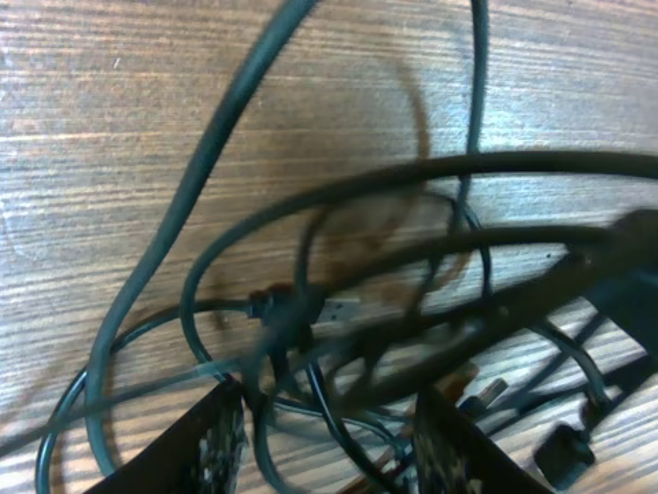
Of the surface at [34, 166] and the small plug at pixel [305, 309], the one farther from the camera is the small plug at pixel [305, 309].
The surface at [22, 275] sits 11.4 cm from the camera.
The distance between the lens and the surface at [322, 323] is 15.0 cm.
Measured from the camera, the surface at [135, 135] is 11.7 cm away.
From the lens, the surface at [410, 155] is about 15.1 cm away.
